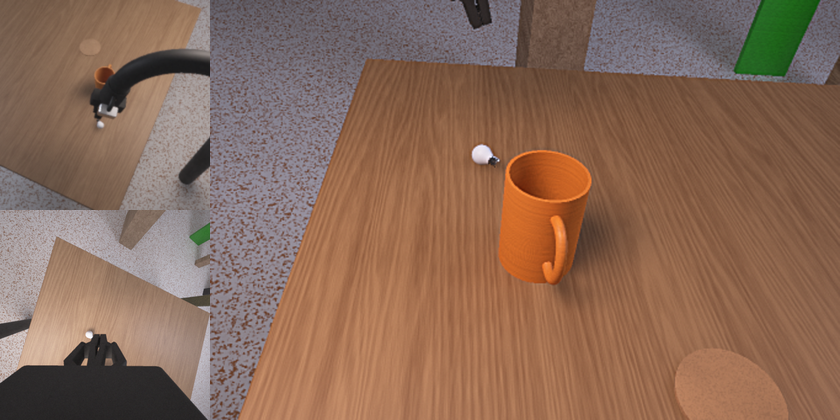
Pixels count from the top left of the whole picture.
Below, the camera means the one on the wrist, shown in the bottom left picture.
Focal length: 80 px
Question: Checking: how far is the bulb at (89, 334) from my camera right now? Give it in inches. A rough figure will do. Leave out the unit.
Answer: 12

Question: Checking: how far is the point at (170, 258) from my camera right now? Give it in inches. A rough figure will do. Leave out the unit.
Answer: 52

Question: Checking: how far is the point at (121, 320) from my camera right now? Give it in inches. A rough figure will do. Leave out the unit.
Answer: 14

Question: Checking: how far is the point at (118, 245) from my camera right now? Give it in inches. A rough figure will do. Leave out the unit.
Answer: 41

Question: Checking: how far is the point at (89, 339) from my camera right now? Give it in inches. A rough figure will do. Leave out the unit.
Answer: 13

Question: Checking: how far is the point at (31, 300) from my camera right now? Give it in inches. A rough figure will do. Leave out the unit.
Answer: 32

